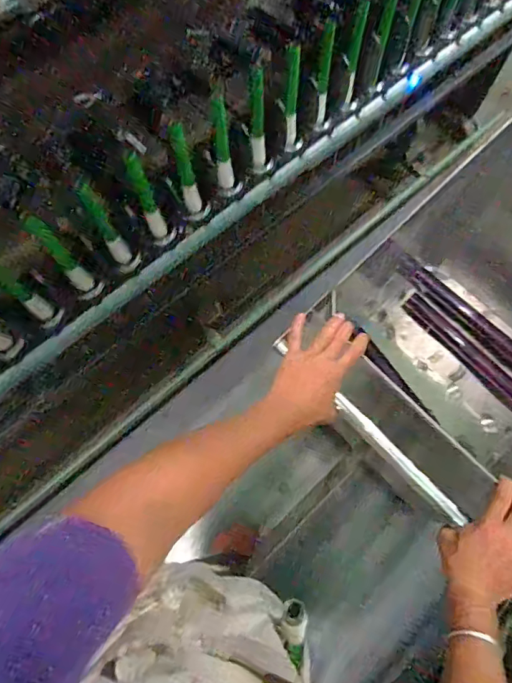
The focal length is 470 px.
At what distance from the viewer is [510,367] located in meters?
1.288

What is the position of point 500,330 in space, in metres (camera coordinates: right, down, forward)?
(0.704, -0.032, 1.320)

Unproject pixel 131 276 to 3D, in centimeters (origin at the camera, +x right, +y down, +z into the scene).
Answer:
(-19.5, -10.4, 76.1)

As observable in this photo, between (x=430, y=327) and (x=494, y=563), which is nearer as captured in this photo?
(x=494, y=563)

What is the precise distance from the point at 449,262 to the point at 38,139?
1.160m

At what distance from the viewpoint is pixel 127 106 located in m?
0.602

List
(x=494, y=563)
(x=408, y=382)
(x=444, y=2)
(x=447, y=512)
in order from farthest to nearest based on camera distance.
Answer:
(x=408, y=382) > (x=444, y=2) > (x=447, y=512) > (x=494, y=563)

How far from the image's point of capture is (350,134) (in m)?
0.862

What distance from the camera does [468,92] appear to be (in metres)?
1.342

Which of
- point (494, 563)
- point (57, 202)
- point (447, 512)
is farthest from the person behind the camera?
point (57, 202)

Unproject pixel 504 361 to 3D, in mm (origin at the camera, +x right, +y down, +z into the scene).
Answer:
(700, 55, 1296)

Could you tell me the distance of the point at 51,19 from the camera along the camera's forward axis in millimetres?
467

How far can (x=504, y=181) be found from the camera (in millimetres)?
1220

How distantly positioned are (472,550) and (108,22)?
710 millimetres

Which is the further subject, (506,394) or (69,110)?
(506,394)

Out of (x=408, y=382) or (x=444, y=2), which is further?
(x=408, y=382)

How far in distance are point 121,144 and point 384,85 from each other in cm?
50.9

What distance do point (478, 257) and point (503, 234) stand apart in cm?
9.4

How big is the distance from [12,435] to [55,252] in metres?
0.296

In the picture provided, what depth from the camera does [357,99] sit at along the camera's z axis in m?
0.820

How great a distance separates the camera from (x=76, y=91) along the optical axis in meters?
0.546

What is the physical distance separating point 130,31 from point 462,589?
0.730 m

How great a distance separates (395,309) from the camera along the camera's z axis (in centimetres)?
131.7
